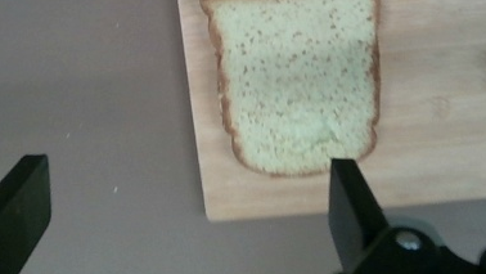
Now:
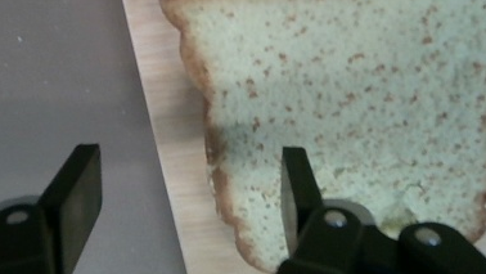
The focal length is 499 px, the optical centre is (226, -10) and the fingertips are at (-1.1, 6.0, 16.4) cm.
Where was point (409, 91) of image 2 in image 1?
[325, 55]
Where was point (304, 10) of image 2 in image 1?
[270, 8]
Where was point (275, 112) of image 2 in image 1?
[255, 63]
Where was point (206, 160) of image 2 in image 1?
[217, 93]
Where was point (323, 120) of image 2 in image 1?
[280, 69]
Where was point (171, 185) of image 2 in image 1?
[195, 116]
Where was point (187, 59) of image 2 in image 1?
[211, 32]
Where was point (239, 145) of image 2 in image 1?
[236, 82]
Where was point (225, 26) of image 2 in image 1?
[231, 15]
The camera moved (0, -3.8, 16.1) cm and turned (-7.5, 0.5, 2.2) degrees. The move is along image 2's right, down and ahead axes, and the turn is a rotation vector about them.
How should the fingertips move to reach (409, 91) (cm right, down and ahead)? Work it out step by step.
In image 1: (325, 55)
Lens distortion: small
With the camera's turn undone = (325, 55) rotated by (7.5, -0.5, -2.2) degrees = (321, -14)
Shift in y = -14 - 91 = -105 px
Pixels from centre = -14 - (-10) = -4 px
Depth = (focal length * move down - pixels from centre * move ahead) / shift = (499 * (-3.8) - (-4) * 16.1) / (-105) = (-1896.2 - (-64.4)) / (-105) = -1831.8 / (-105) = 17.4 cm
Right of the camera = (x - centre x) * depth / focal length = (409 - 226) * 17.4 / 499 = 6.4 cm
Down from the camera = (y - centre y) * depth / focal length = (91 - (-10)) * 17.4 / 499 = 3.5 cm
From the fingertips = (right, down, depth) - fingertips = (6.4, 3.5, 17.4) - (-1.1, 6.0, 16.4) = (7.5, -2.5, 1.0) cm
Would closing now pinch that exact spot? no
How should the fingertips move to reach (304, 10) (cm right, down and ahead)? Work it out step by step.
In image 1: (270, 8)
Lens distortion: small
With the camera's turn undone = (270, 8) rotated by (7.5, -0.5, -2.2) degrees = (265, -59)
Shift in y = -59 - 10 = -69 px
Pixels from centre = -59 - (-10) = -49 px
Depth = (focal length * move down - pixels from centre * move ahead) / shift = (499 * (-3.8) - (-49) * 16.1) / (-69) = (-1896.2 - (-788.9)) / (-69) = -1107.3 / (-69) = 16.0 cm
Right of the camera = (x - centre x) * depth / focal length = (304 - 226) * 16.0 / 499 = 2.5 cm
Down from the camera = (y - centre y) * depth / focal length = (10 - (-10)) * 16.0 / 499 = 0.6 cm
From the fingertips = (right, down, depth) - fingertips = (2.5, 0.6, 16.0) - (-1.1, 6.0, 16.4) = (3.6, -5.4, -0.4) cm
Would closing now pinch that exact spot? no
